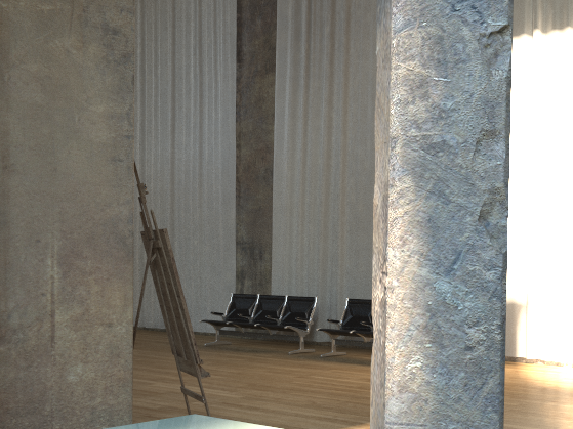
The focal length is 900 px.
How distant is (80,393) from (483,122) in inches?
156

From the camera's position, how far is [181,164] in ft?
54.8

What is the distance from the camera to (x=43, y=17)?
5564mm

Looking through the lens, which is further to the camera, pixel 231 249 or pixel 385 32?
pixel 231 249

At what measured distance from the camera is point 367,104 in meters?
13.9

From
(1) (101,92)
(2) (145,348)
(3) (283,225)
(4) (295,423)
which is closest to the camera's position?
(1) (101,92)

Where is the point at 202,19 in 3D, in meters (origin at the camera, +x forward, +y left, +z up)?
(16.53, 1.46, 3.41)

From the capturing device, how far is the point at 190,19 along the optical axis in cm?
1672

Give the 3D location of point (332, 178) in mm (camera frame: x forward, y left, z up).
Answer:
(14353, -737, 559)

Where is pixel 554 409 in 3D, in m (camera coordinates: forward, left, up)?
(8.06, -2.48, -1.80)

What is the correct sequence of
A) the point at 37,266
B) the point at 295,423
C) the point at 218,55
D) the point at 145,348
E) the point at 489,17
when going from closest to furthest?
the point at 489,17, the point at 37,266, the point at 295,423, the point at 145,348, the point at 218,55

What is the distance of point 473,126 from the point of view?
7.81 ft

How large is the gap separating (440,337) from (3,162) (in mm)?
3645

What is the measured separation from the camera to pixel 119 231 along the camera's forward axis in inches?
232

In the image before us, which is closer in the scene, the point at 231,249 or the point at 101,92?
the point at 101,92

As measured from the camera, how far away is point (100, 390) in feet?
18.8

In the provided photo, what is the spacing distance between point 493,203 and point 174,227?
14.6 m

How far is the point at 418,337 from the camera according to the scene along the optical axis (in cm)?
234

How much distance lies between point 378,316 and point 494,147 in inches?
22.1

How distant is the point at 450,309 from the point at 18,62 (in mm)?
3816

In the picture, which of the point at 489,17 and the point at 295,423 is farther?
the point at 295,423

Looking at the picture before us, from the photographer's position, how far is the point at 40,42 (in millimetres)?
5543

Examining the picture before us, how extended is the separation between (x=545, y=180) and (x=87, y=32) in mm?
7652
